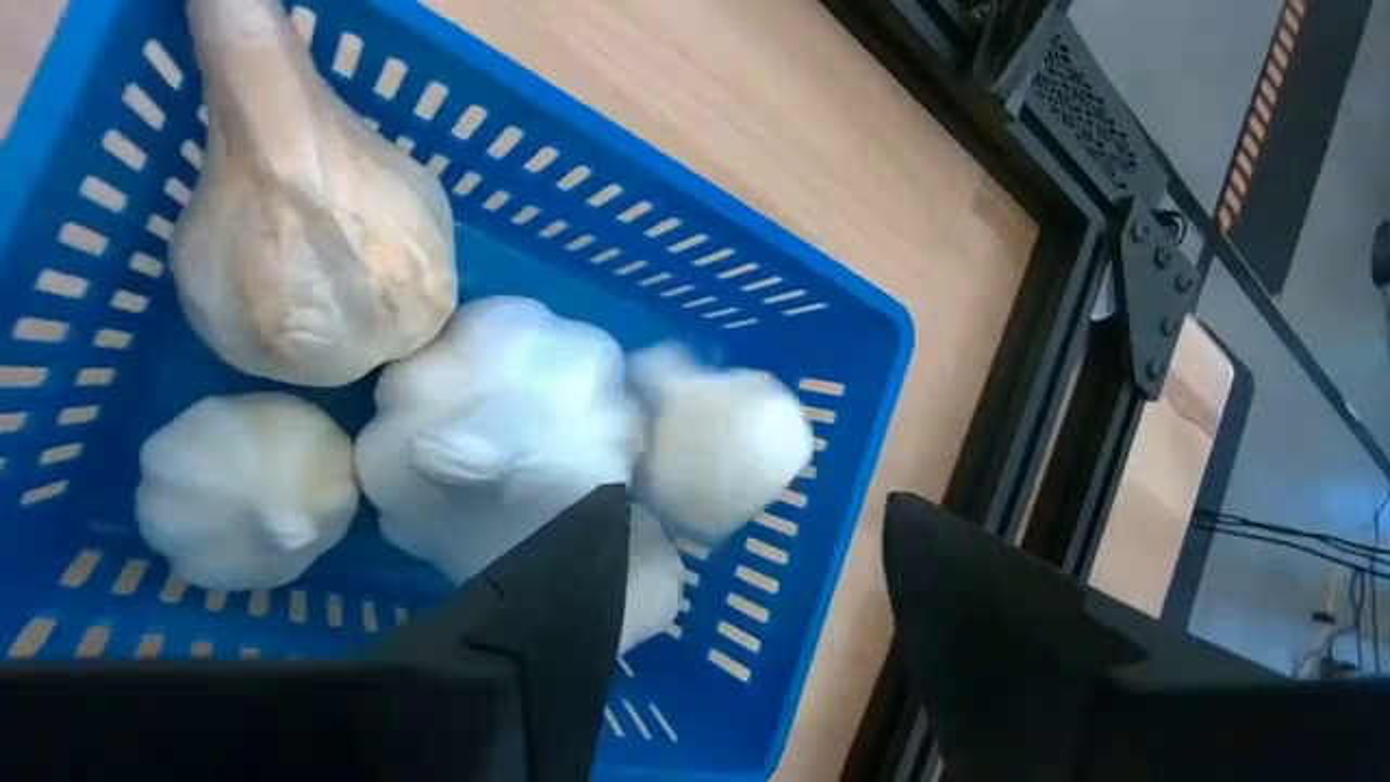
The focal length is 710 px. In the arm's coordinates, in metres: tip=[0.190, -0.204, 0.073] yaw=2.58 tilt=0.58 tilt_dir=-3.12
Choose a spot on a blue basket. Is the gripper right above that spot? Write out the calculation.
Blue basket: at (600, 231)
Going straight down, the gripper lands at: (677, 483)
Gap right in the picture ≈ -0.006 m
Gap up in the picture ≈ 0.051 m
Picture right, in the arm's axes = (cos(yaw), sin(yaw)) = (cos(2.58), sin(2.58)) = (-0.846, 0.533)
Picture up, in the arm's axes = (-sin(yaw), cos(yaw)) = (-0.533, -0.846)
Move = gap right * picture right + gap up * picture up = -0.006 * (-0.846, 0.533) + 0.051 * (-0.533, -0.846) = (-0.022, -0.046) m
New position = tip + move = (0.190, -0.204) + (-0.022, -0.046) = (0.168, -0.250) m
Distance to move = sqrt((-0.022)^2 + (-0.046)^2) = 0.051 m
Lined up (within 0.02 m)? 0.051 >= 0.02, so no
